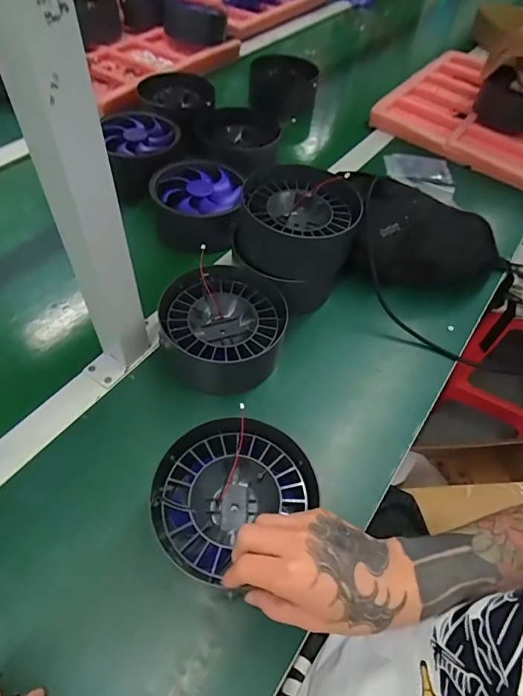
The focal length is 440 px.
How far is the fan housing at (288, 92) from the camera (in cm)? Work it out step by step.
Edge pixels: (248, 87), (317, 87)
True size ≈ 14.2 cm
Size in the image = 317 - 248 = 69 px
Distance from the camera = focal length * true size / size in the image = 440 * 14.2 / 69 = 90.6 cm
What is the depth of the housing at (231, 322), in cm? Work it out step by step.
Edge pixels: (157, 314), (288, 314)
True size ≈ 15.0 cm
Size in the image = 288 - 157 = 131 px
Distance from the camera = focal length * true size / size in the image = 440 * 15.0 / 131 = 50.4 cm
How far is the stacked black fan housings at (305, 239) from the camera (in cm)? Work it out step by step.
Edge pixels: (297, 164), (297, 315)
True size ≈ 18.4 cm
Size in the image = 315 - 164 = 151 px
Distance from the camera = focal length * true size / size in the image = 440 * 18.4 / 151 = 53.6 cm
